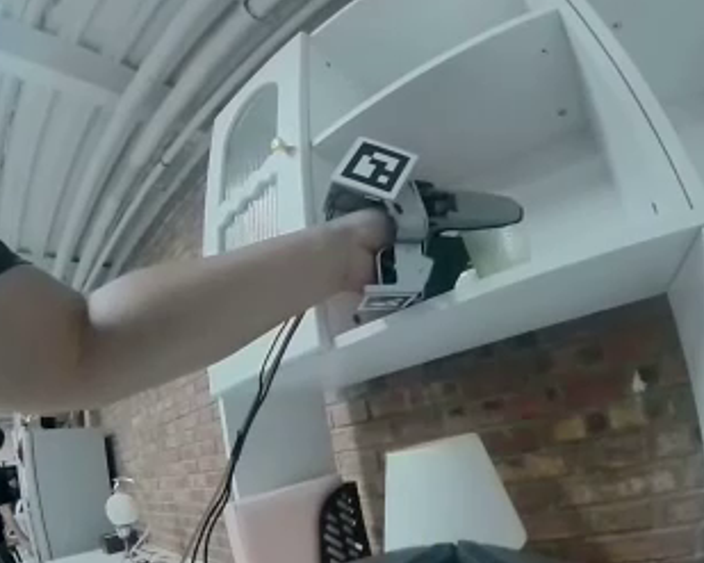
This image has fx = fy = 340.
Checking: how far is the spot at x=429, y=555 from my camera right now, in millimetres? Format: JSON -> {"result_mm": 80}
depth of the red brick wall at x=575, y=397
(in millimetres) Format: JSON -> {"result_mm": 457}
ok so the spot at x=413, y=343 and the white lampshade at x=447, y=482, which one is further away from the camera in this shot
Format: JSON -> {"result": "spot at x=413, y=343"}
